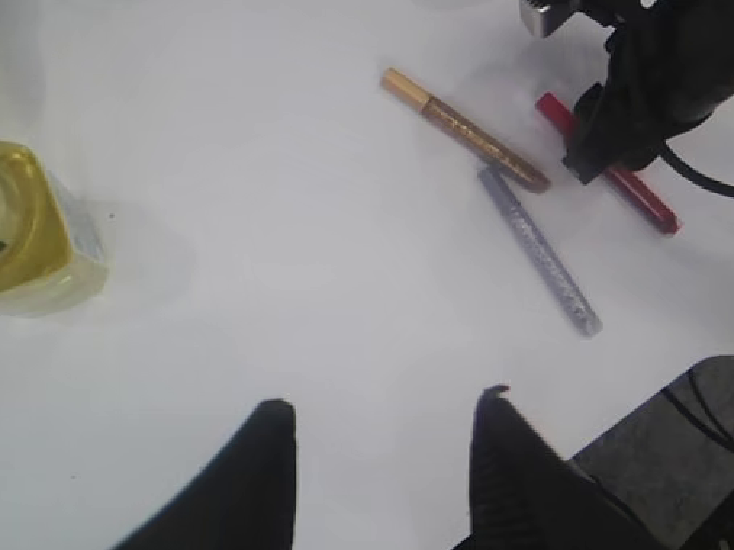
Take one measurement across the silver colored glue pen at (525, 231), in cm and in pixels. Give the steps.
Real span ≈ 13.0 cm
Edges: (483, 168), (595, 334)
Span in the image = √((595 − 483)² + (334 − 168)²) = 200 px
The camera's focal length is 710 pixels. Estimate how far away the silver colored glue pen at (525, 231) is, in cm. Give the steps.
Depth = focal length × real span / span in the image = 710 × 13.0 / 200 = 46.1 cm
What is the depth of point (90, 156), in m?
0.415
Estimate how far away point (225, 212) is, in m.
0.429
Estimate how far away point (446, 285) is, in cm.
45.4
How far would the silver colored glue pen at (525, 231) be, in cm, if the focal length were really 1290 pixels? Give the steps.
Depth = focal length × real span / span in the image = 1290 × 13.0 / 200 = 83.8 cm
